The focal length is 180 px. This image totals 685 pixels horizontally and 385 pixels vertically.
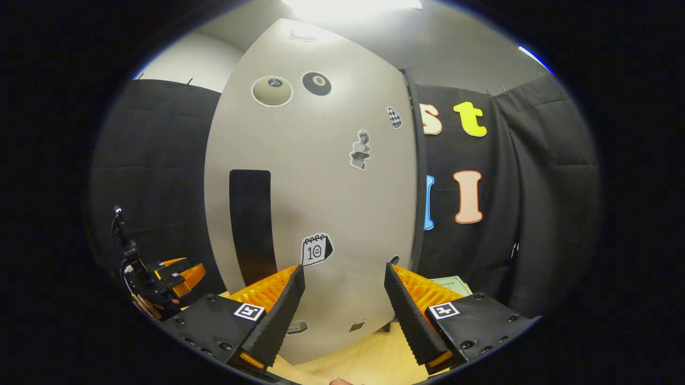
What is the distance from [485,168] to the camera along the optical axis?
157mm

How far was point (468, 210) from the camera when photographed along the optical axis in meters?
0.168

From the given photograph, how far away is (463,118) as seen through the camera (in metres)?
0.165

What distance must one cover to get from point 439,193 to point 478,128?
121 mm

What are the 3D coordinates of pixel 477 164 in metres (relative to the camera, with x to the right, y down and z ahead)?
(0.166, -0.045, 0.162)

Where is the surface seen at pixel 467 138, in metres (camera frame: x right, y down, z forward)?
(0.160, -0.085, 0.165)

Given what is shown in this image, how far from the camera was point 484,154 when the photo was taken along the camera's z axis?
15.7cm

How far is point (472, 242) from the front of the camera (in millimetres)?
165

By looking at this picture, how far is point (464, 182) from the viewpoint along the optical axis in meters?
0.170

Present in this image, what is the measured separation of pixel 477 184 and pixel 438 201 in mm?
59

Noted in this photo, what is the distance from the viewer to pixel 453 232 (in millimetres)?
175

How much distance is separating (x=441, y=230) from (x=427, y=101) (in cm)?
19.6

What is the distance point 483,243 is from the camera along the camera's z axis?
0.518 ft

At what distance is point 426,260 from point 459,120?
0.702ft
